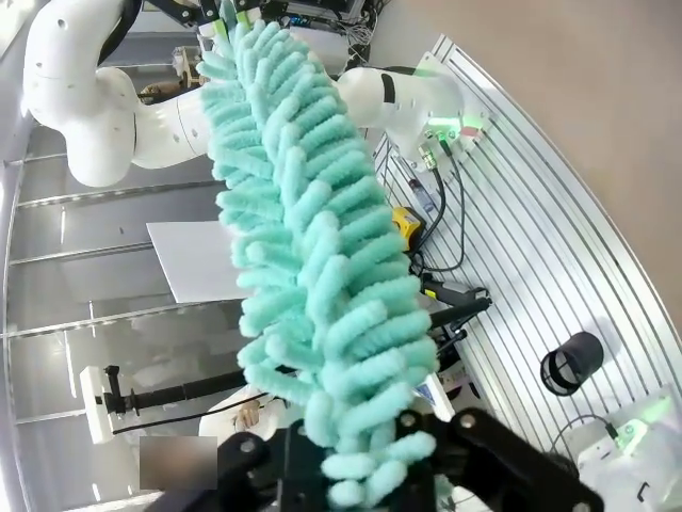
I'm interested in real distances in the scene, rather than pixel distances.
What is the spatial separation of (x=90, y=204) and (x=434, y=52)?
318.5cm

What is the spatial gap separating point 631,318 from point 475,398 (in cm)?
41.2

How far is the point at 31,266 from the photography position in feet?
7.602

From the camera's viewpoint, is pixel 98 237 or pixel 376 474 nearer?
pixel 376 474

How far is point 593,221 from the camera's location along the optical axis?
530 mm

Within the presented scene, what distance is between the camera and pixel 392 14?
1.764 metres

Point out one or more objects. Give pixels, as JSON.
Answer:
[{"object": "strands", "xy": [310, 236]}]

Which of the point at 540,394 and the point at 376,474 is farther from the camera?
the point at 540,394

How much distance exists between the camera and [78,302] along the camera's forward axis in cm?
236.8

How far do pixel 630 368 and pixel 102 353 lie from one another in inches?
110.42

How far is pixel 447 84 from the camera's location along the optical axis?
0.703m

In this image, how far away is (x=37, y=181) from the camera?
2666mm

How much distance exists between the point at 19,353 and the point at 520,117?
3.043 metres

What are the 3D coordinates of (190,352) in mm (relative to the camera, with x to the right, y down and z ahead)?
(-1078, 629, 2533)

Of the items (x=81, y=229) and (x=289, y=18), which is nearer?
(x=289, y=18)

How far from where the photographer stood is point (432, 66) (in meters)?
0.748

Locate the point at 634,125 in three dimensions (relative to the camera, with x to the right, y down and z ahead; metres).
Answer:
(0.345, -0.163, 0.335)

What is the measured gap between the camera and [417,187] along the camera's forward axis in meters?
0.853
